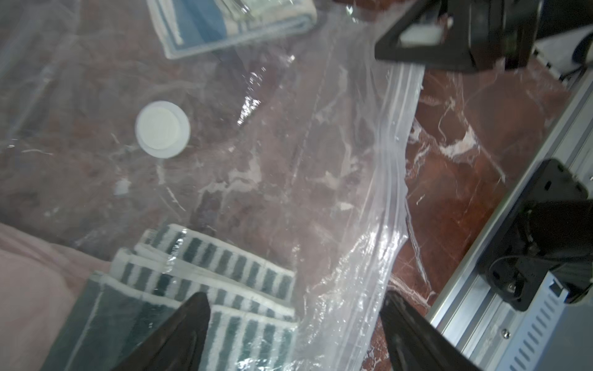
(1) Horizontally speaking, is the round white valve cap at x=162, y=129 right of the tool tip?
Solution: No
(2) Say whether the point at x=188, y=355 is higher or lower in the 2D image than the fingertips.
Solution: Lower
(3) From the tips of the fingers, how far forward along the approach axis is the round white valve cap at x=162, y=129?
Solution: Approx. 0.176 m
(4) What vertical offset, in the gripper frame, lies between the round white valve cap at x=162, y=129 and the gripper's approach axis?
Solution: Up 0.033 m
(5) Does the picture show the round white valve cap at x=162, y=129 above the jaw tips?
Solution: Yes
